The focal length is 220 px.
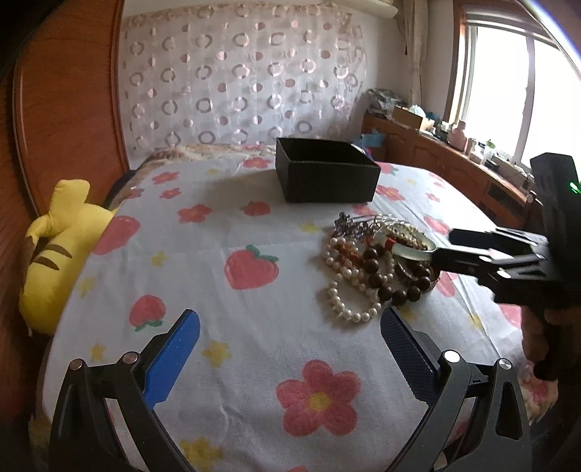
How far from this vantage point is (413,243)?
0.687 ft

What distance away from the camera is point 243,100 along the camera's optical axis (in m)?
1.645

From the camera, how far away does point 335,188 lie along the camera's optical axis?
0.912 feet

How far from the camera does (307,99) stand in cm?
175.9

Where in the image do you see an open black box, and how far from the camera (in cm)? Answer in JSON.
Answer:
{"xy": [324, 174], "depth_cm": 26.3}

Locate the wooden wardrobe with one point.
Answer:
(61,120)

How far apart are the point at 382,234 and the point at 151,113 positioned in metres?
2.176

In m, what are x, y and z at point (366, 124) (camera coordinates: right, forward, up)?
(0.783, 1.956, 1.262)

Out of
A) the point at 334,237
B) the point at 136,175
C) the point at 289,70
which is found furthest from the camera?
the point at 289,70

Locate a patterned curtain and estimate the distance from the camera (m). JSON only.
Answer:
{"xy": [239, 80], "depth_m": 1.507}

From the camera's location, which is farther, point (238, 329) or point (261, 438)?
point (238, 329)

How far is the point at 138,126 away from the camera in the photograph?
1.483 metres

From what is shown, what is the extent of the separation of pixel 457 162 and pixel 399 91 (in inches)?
48.83

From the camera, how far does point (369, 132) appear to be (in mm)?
1945

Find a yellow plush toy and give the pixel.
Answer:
[58,250]

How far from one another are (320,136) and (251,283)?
85.91 inches

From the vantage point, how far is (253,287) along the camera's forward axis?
0.181m

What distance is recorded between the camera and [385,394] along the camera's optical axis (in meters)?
0.116

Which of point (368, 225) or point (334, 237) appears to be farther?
point (368, 225)

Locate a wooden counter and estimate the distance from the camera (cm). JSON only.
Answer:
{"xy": [453, 163], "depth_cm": 113.1}

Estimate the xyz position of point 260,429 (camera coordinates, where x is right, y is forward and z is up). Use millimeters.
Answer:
(-18, 98, -107)

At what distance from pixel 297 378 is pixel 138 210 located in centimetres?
28.6
